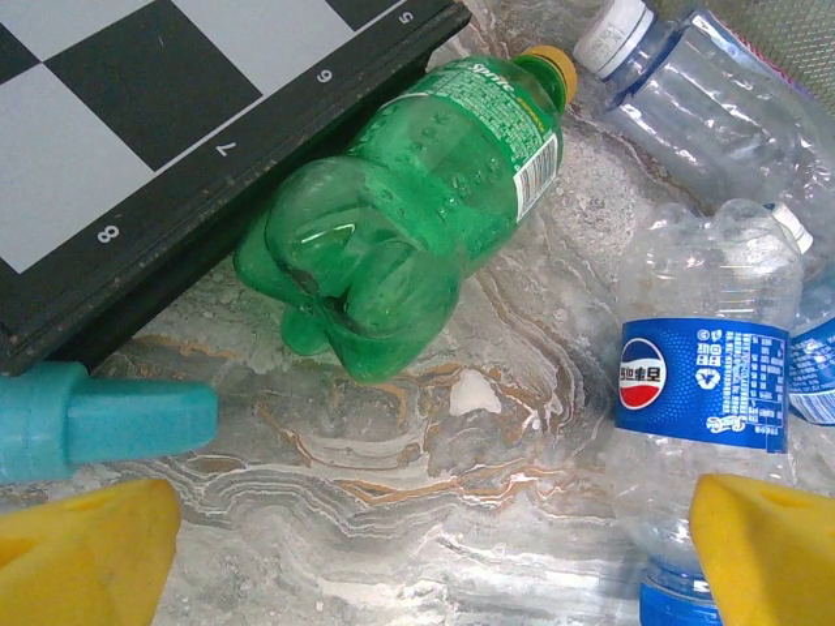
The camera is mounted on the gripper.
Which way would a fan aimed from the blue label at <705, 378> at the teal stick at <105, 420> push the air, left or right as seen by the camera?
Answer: left
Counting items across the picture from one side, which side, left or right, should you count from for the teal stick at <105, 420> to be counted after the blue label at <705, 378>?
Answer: right
